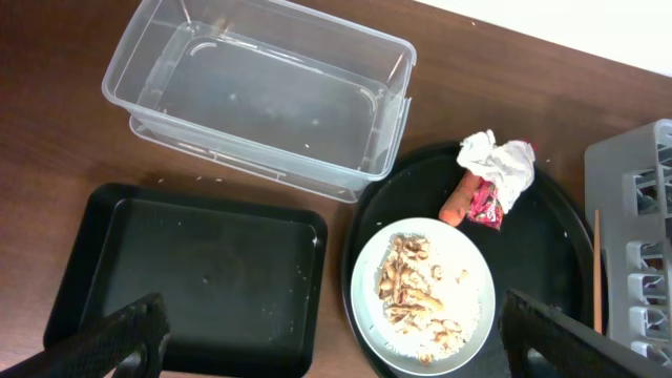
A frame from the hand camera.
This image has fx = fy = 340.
> Based on the image, is the red wrapper at (486,213) more than 0.02 meters across? (yes/no)
Yes.
> To be centred horizontally in the shot, must the bowl at (452,245) move to the right or to the left?
Left.
> How should the red wrapper at (486,213) be displaced, using the camera's left/right, up/down and forward/back directions, so that it sits where the bowl at (452,245) is? I need it in metres.
Left 0.055 meters; down 0.040 meters; back 0.021 meters.
